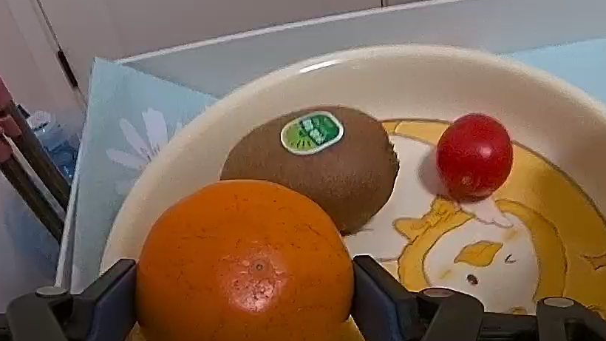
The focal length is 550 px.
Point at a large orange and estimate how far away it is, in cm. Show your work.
Position in the image: (242, 271)
Opposite edges: (137, 289), (352, 289)
Span in the image = 352 - 137 = 215 px
True span ≈ 5.3 cm
Distance from the camera = focal length · true span / span in the image = 550 · 5.3 / 215 = 13.6 cm
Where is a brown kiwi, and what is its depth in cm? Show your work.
Position in the image: (349, 177)
Opposite edges: (254, 128), (392, 190)
Span in the image = √((392 - 254)² + (190 - 128)²) = 151 px
True span ≈ 5.3 cm
Distance from the camera = focal length · true span / span in the image = 550 · 5.3 / 151 = 19.3 cm
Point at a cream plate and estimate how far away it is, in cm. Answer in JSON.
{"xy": [587, 220], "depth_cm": 17.7}
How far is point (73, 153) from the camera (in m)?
0.783
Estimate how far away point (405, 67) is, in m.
0.226
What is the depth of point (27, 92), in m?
1.178
